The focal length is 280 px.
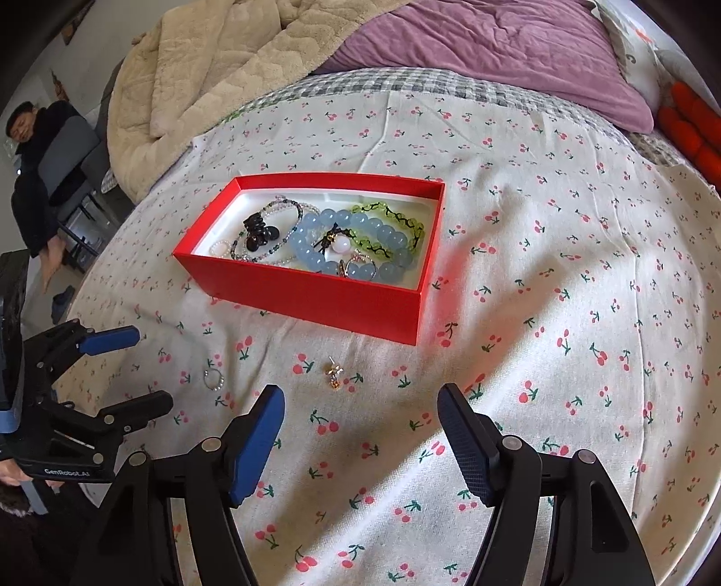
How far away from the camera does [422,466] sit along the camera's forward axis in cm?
12.1

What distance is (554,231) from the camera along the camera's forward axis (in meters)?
0.19

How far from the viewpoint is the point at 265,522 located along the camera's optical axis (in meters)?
0.12

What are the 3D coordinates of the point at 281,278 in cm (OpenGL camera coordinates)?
(-4.4, 2.1, -14.7)

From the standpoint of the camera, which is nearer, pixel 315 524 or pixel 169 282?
pixel 315 524

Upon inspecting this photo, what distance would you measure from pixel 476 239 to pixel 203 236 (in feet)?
0.70

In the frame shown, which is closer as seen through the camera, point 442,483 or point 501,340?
point 442,483

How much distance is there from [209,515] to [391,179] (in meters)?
0.20

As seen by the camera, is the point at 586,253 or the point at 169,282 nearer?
the point at 586,253

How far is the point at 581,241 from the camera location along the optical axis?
0.596 feet

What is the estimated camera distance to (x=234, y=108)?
0.40 meters

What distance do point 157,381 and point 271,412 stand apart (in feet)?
0.51

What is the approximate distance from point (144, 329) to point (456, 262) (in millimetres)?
283

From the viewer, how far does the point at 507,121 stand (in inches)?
9.83

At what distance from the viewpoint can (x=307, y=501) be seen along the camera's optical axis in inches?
5.12

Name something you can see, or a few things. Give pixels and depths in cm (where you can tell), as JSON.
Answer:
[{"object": "beige blanket", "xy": [216, 67]}, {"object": "silver ring", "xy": [212, 379]}, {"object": "purple duvet", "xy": [473, 45]}, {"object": "person", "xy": [31, 171]}, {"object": "red box", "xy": [315, 293], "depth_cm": 15.0}, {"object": "small gold earring", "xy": [334, 375], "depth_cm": 16.8}]

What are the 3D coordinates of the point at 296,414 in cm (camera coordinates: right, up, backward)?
(-4.0, -6.0, -16.0)

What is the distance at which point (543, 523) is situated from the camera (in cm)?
9.5
